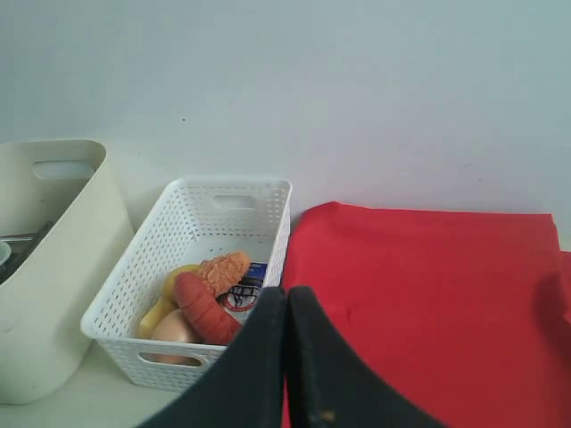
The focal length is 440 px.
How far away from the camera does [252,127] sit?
45.6 centimetres

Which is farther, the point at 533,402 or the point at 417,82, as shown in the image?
the point at 417,82

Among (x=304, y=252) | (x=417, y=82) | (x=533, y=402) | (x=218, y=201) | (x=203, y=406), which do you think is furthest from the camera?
(x=218, y=201)

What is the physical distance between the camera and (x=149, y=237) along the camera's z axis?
45.8 cm

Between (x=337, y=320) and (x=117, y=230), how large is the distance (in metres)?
0.258

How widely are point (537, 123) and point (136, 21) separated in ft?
1.242

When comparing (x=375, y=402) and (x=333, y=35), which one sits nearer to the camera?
(x=375, y=402)

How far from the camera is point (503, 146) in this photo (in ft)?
1.395

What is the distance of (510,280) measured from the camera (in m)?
0.424

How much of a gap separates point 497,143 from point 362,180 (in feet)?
0.439

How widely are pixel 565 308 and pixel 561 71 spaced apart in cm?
20.4

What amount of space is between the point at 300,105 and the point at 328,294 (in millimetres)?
188

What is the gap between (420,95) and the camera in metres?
0.407

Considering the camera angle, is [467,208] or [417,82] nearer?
[417,82]

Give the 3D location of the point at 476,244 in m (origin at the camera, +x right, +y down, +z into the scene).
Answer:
(0.196, 0.049, 0.451)

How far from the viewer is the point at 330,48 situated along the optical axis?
15.47 inches

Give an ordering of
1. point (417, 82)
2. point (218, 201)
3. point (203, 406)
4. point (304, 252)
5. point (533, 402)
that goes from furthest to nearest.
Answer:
point (218, 201) → point (304, 252) → point (417, 82) → point (533, 402) → point (203, 406)

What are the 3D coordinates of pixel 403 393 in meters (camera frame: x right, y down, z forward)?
(0.097, 0.159, 0.358)

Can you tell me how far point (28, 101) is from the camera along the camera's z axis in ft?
1.585

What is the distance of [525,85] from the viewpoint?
15.21 inches

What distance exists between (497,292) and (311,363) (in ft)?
1.296

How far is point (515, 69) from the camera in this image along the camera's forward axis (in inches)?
14.92

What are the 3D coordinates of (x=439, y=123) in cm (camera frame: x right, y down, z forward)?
(14.8, -7.0, 42.1)
